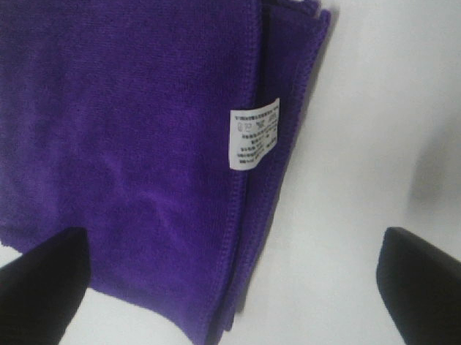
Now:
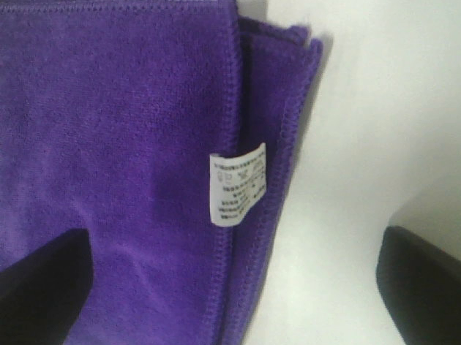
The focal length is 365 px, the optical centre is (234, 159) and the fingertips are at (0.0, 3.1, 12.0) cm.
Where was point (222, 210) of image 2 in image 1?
[241, 155]
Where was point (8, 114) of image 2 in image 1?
[45, 76]
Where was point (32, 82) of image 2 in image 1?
[70, 47]
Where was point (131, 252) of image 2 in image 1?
[155, 198]
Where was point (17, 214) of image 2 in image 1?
[48, 168]
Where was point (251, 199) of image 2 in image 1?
[265, 148]
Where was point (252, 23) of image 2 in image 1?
out of view
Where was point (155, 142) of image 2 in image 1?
[181, 101]
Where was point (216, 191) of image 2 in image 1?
[235, 140]
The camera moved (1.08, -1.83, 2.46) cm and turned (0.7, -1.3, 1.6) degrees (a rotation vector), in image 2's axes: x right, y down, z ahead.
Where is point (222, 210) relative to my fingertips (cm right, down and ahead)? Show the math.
Same point in image 1: (241, 155)
Lens distortion: small
With the camera's turn undone = (241, 155) rotated by (-0.7, 1.3, -1.6) degrees = (249, 159)
Parallax in y = 159 − 210 = -51 px
Pixels from centre = 159 − 159 = 0 px
Depth = (focal length × move down − pixels from centre × move ahead) ÷ parallax = (365 × (-1.83) − 0 × 2.46) ÷ (-51) = (-667.95 − 0) ÷ (-51) = -667.95 ÷ (-51) = 13.1 cm
Right of the camera = (x − centre x) × depth ÷ focal length = (222 − 234) × 13.1 ÷ 365 = -0.4 cm
Down from the camera = (y − centre y) × depth ÷ focal length = (210 − 159) × 13.1 ÷ 365 = 1.8 cm
From the fingertips = (right, down, depth) − fingertips = (-0.4, 1.8, 13.1) − (0.0, 3.1, 12.0) = (-0.4, -1.3, 1.1) cm
Between the fingers? maybe
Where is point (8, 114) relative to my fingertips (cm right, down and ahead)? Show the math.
Same point in image 1: (45, 76)
Lens distortion: small
With the camera's turn undone = (45, 76) rotated by (-0.7, 1.3, -1.6) degrees = (54, 87)
Parallax in x = 54 − 8 = 46 px
Pixels from centre = 54 − 234 = -180 px
Depth = (focal length × move right − pixels from centre × move ahead) ÷ parallax = (365 × 1.08 − (-180) × 2.46) ÷ 46 = (394.2 − (-442.8)) ÷ 46 = 837 ÷ 46 = 18.2 cm
Right of the camera ≈ -11.1 cm
Down from the camera ≈ -2.2 cm
From the fingertips = (right, down, depth) − fingertips = (-11.1, -2.2, 18.2) − (0.0, 3.1, 12.0) = (-11.1, -5.3, 6.2) cm
Between the fingers? no
